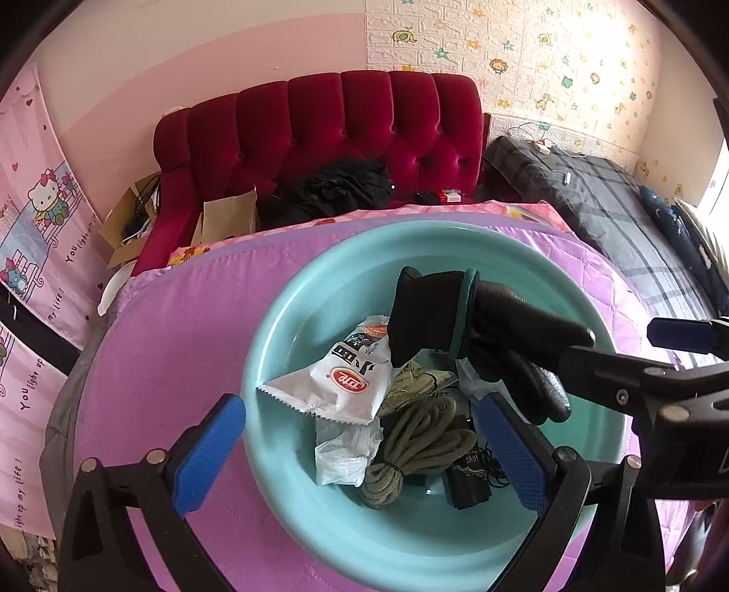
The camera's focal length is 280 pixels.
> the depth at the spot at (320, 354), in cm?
21.7 cm, roughly.
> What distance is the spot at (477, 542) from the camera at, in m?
Somewhere near 0.126 m.
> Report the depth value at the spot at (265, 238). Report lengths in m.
It's 0.358 m away.
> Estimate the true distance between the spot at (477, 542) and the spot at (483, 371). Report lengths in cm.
approx 11.9 cm
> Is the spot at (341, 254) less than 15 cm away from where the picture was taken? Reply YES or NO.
NO.
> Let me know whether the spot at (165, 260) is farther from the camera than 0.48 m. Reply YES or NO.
YES.
